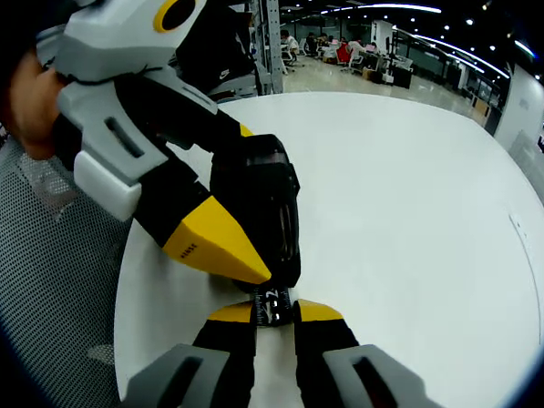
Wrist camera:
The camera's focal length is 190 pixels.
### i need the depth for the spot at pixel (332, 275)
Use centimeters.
13.3 cm.

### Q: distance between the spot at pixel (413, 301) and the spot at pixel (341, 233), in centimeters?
8.8 cm.

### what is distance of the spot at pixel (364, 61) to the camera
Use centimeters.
326.6 cm.

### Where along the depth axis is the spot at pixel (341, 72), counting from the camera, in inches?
141.2 in.

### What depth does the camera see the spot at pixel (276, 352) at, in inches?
3.9 in.

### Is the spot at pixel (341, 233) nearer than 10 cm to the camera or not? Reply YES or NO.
NO.

